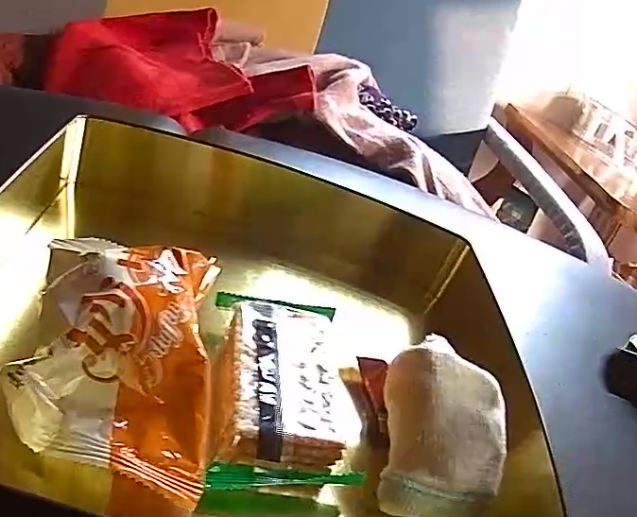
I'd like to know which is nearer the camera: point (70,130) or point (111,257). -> Point (111,257)
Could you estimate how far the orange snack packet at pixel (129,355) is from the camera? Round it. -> 20 centimetres
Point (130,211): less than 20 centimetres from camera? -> No
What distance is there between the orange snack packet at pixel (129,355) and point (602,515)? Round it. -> 30 centimetres
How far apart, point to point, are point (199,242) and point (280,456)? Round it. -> 19 centimetres
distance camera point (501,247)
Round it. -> 59 centimetres
